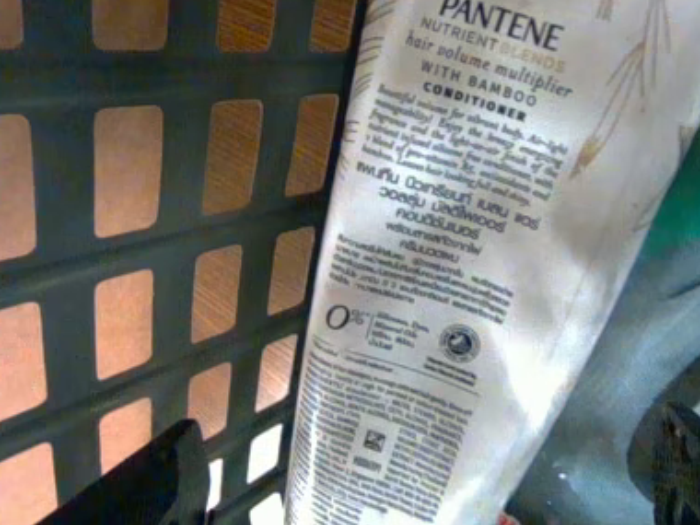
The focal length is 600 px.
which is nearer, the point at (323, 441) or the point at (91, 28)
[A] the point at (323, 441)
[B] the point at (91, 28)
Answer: [B]
